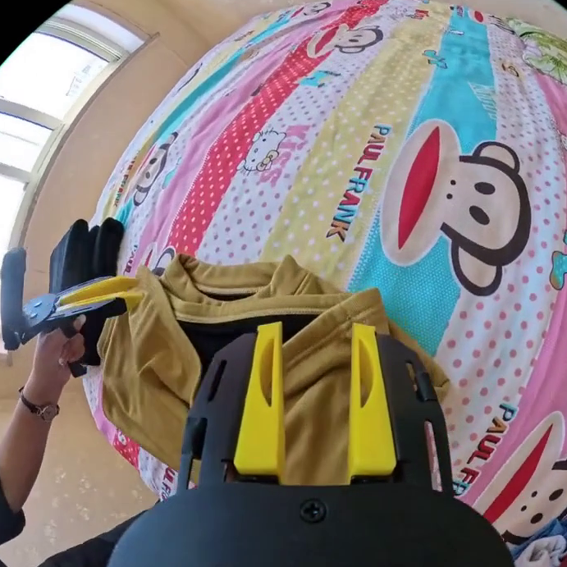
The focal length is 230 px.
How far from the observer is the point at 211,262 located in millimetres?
285

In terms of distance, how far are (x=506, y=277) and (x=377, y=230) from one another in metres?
0.130

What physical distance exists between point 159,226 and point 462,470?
21.16 inches

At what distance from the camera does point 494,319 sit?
0.466 feet

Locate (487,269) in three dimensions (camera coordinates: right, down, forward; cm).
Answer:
(17.9, -2.3, 15.4)

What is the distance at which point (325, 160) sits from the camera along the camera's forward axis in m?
0.248

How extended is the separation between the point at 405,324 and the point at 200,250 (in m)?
0.261

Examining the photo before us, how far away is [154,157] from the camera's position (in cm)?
47.1

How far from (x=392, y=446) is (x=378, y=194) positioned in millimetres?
221

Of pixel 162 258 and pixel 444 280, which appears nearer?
pixel 444 280

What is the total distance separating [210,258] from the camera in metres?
0.288

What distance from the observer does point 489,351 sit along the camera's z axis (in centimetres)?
13.7

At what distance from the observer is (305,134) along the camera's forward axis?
0.887 ft

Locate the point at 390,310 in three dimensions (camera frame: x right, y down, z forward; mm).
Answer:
(93, 21, 185)

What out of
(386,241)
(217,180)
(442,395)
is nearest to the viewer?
(442,395)

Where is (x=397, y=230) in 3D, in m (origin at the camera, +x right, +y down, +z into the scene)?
(0.104, -0.054, 0.196)

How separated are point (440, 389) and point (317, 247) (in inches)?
6.86

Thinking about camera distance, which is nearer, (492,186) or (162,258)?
(492,186)

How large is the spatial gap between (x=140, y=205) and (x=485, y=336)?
23.96 inches

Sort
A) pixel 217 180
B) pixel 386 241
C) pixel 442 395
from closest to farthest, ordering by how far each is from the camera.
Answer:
1. pixel 442 395
2. pixel 386 241
3. pixel 217 180

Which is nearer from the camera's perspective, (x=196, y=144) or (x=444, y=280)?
(x=444, y=280)

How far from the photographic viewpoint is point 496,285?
5.81 inches

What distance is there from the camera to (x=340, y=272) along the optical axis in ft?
0.696
